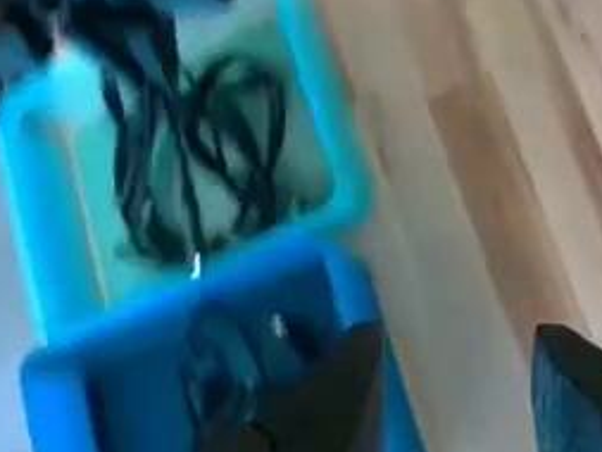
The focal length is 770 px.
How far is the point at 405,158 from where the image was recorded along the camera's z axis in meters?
0.497

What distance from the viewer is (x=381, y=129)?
20.00 inches

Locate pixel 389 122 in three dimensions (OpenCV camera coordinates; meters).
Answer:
(0.059, -0.068, 0.506)

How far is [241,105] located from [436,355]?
0.755ft

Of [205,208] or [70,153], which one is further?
[70,153]

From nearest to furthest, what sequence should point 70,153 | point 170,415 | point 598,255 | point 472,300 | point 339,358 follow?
point 339,358 < point 598,255 < point 472,300 < point 170,415 < point 70,153

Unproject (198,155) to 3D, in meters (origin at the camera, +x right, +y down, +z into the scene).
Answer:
(-0.070, -0.050, 0.560)

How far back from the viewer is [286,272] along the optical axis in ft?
1.651

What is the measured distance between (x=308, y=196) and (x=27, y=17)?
0.743 ft

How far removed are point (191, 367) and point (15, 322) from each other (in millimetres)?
1541

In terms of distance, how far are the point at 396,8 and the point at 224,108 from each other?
142mm

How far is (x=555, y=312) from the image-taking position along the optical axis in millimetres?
434

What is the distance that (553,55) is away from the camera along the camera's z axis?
453 millimetres

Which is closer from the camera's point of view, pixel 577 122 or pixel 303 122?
pixel 577 122

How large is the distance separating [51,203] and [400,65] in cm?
28.8

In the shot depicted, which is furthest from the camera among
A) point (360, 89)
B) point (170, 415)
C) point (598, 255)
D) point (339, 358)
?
point (170, 415)

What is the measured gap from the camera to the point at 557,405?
0.089m

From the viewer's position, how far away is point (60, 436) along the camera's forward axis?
21.97 inches

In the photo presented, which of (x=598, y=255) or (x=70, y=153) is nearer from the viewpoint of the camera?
(x=598, y=255)

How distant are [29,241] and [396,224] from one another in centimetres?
26.9

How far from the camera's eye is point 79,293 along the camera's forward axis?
0.597 metres

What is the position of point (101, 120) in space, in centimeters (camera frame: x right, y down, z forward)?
(-15.5, -8.3, 63.4)

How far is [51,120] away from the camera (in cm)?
62.9
